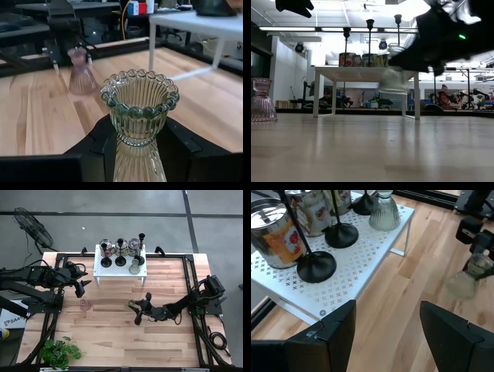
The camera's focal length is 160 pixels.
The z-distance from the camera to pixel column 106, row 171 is 64 mm.
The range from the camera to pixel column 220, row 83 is 393 mm.
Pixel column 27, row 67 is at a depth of 493 mm.
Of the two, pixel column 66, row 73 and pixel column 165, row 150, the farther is pixel column 66, row 73.
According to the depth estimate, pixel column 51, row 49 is 581 mm from the camera.
